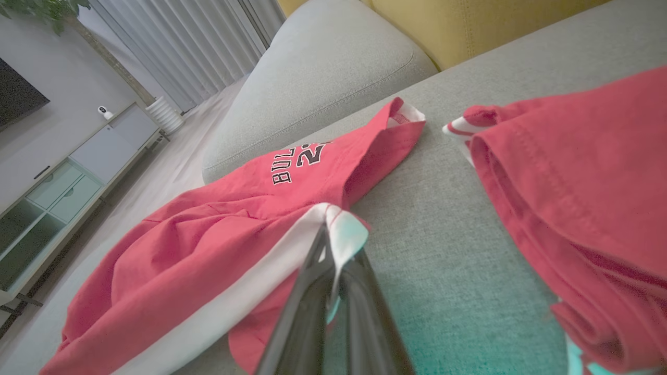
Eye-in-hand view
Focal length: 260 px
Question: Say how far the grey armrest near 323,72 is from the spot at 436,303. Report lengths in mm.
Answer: 532

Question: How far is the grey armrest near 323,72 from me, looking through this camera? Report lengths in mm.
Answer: 533

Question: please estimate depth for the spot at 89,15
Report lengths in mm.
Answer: 2709

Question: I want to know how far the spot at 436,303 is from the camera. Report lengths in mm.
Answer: 121

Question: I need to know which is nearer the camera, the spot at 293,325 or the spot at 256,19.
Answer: spot at 293,325

